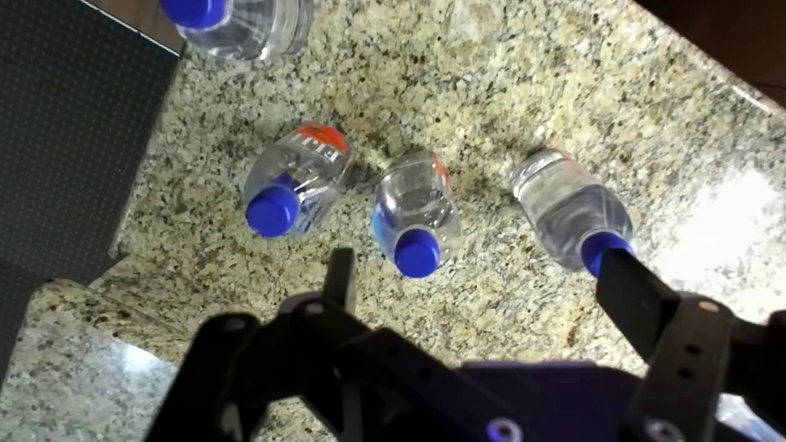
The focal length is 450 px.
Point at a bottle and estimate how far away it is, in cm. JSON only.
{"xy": [313, 166], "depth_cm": 32.9}
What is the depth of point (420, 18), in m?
0.406
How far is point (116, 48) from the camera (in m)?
1.261
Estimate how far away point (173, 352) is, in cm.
42.4
